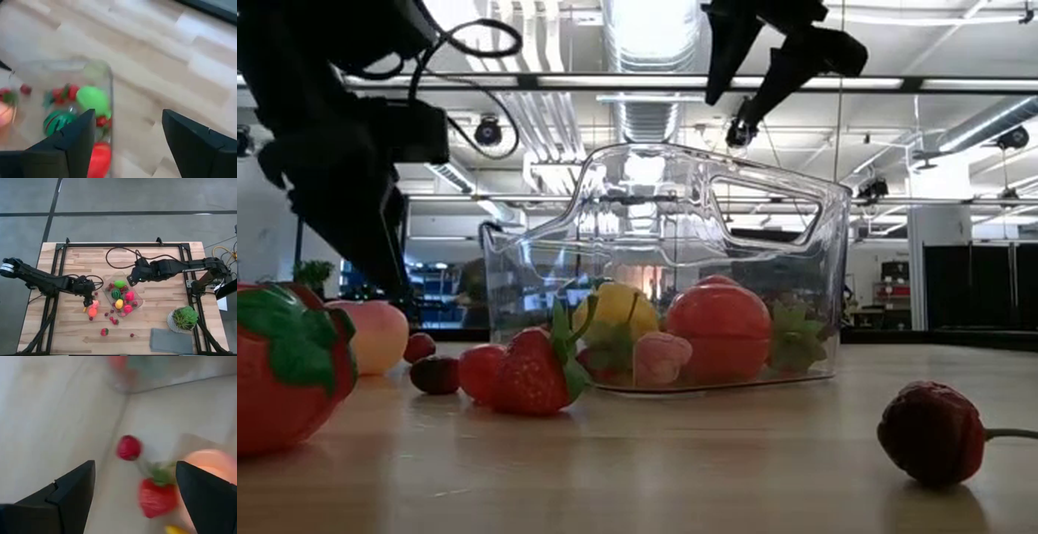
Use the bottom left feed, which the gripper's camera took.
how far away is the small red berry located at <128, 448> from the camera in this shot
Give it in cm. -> roughly 14.4 centimeters
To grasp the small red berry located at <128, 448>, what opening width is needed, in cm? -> roughly 2.0 centimeters
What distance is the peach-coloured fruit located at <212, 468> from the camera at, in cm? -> roughly 13.1 centimeters
